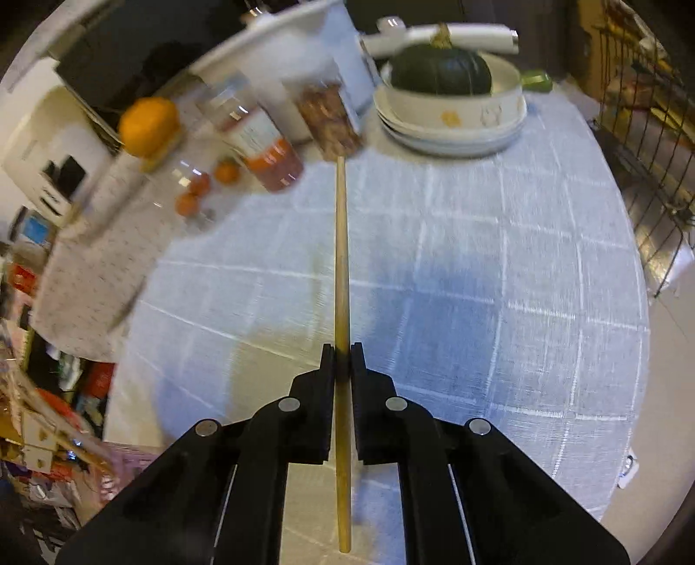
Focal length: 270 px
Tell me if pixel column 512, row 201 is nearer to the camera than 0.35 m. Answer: Yes
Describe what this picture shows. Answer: A black gripper holds a thin wooden stick above a table with a blue and white checked cloth, with jars, bowls and some produce at the far end.
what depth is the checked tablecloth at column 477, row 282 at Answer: 0.180 m
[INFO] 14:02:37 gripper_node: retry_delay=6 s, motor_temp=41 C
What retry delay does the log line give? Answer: The log line gives a retry delay of 6 s.
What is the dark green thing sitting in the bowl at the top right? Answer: a green pumpkin or squash
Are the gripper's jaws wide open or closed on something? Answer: closed on something
